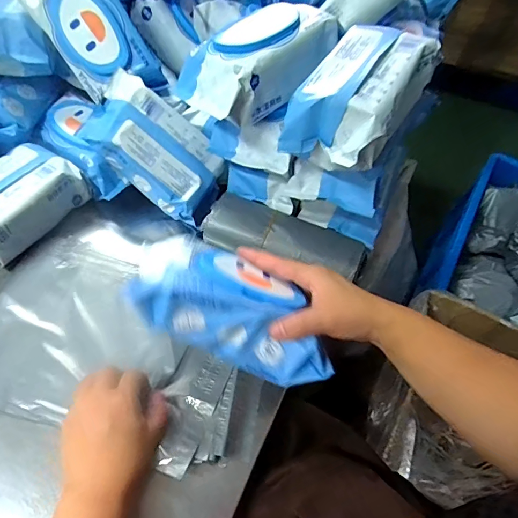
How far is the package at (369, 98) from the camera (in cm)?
42.5
